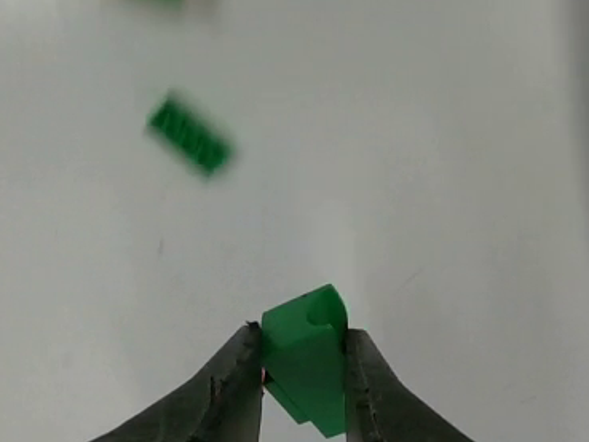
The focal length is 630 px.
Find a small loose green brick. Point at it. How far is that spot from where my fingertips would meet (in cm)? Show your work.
Where the fingertips would meet: pixel (303, 341), depth ≈ 14.9 cm
Small loose green brick: pixel (189, 138), depth ≈ 24.7 cm
Forward = object depth - fingertip depth = 24.7 - 14.9 = 9.8 cm
Right of the fingertips ≈ -4.8 cm
Down from the fingertips ≈ -6.8 cm
Distance = sqrt(forward^2 + right^2 + down^2) = sqrt(9.8^2 + (-4.8)^2 + (-6.8)^2) = 12.9 cm
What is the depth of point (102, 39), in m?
0.236
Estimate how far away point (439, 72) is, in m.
0.255
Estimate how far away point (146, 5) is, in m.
0.233
